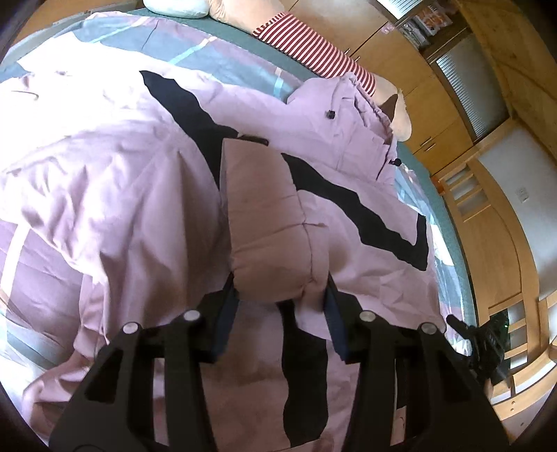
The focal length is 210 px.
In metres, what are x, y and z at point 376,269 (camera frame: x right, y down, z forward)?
(0.106, 0.051, 0.213)

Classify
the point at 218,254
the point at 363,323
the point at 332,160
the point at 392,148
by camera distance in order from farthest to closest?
1. the point at 392,148
2. the point at 332,160
3. the point at 218,254
4. the point at 363,323

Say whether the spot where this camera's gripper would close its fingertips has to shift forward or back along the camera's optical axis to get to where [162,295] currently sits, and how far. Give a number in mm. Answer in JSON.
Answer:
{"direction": "back", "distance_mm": 37}

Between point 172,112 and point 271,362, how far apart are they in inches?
8.17

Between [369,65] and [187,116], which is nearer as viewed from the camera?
[187,116]

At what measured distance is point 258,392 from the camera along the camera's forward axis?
10.4 centimetres

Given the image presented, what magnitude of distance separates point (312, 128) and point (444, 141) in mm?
1367

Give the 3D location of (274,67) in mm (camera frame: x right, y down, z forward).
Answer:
(-10, -411, 458)

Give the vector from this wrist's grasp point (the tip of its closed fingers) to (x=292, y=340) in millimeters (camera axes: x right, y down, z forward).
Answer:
(10, 50, 6)

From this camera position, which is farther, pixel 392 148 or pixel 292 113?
pixel 392 148

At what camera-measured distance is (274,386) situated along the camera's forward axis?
0.11 m

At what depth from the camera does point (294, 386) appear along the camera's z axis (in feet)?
0.39

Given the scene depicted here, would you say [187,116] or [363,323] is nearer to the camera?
[363,323]

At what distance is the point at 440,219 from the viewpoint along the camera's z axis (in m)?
0.79

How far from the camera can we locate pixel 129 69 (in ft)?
0.47

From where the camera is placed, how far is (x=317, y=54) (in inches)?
24.40

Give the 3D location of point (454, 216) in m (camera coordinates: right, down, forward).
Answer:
(1.144, -0.044, 1.048)

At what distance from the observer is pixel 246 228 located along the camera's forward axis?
0.11 meters

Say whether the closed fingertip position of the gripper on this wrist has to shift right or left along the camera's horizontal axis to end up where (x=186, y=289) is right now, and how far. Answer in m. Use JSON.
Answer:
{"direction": "left", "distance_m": 0.050}

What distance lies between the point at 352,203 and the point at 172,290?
20.9 centimetres

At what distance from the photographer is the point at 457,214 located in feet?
3.40

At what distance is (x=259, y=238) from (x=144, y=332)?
7.2cm

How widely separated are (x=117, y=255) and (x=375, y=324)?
0.394 feet

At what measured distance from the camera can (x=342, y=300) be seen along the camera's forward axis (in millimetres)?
90

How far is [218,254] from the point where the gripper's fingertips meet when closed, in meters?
0.04

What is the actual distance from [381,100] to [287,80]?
509 mm

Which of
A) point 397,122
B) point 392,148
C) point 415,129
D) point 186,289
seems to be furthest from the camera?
point 415,129
